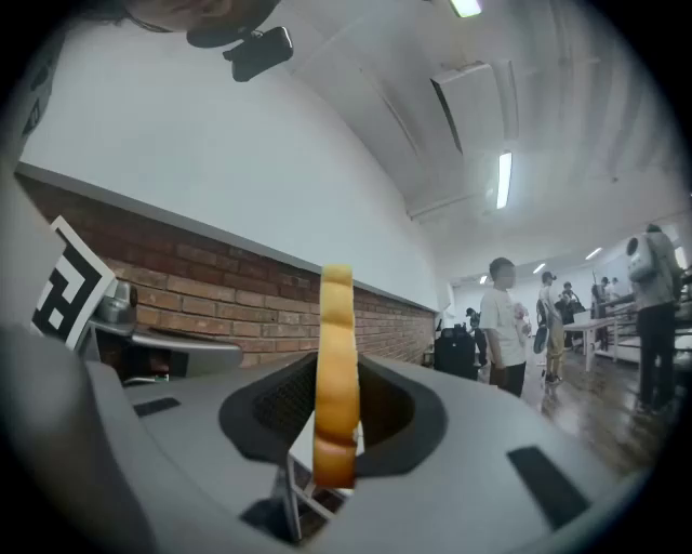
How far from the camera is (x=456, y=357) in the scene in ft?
5.25

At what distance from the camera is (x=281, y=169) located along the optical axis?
62.6cm

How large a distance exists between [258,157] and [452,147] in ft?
7.55

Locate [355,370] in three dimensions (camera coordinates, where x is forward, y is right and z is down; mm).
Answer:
(90, 8, 57)

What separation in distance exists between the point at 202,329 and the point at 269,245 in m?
0.36

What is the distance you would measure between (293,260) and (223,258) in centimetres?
26.7

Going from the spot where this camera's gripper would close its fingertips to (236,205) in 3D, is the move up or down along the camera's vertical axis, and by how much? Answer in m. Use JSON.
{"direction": "up", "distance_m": 0.289}

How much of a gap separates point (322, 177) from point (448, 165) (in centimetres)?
208.2

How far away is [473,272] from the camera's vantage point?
2.76 metres

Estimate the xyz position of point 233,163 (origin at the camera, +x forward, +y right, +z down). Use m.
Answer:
(0.457, -0.393, -0.407)

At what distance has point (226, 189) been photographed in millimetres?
437

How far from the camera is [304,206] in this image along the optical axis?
695 mm

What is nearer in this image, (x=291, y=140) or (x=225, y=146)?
(x=225, y=146)

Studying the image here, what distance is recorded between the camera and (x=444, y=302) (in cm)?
307.6

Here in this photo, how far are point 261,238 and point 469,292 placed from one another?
4.56 m

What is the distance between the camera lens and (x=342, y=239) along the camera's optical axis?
86.3cm

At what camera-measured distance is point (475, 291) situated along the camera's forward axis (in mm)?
3351

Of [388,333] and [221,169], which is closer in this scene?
[221,169]

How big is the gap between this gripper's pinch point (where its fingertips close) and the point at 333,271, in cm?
5.7

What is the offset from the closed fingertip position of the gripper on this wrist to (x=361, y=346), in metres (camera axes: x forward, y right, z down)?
(0.928, 0.140, 0.419)

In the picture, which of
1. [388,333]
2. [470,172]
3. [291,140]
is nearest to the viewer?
[291,140]

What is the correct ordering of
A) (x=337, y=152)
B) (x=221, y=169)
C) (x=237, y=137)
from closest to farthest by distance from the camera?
(x=221, y=169)
(x=237, y=137)
(x=337, y=152)

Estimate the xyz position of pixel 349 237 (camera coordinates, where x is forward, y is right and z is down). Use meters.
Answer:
(0.922, 0.046, -0.223)

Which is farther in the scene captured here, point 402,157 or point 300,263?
point 402,157

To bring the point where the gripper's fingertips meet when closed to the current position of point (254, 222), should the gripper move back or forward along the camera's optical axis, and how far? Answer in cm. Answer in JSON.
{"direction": "forward", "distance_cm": 39.7}

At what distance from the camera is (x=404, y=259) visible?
164.5 cm

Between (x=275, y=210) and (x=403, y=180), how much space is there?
2.25 metres
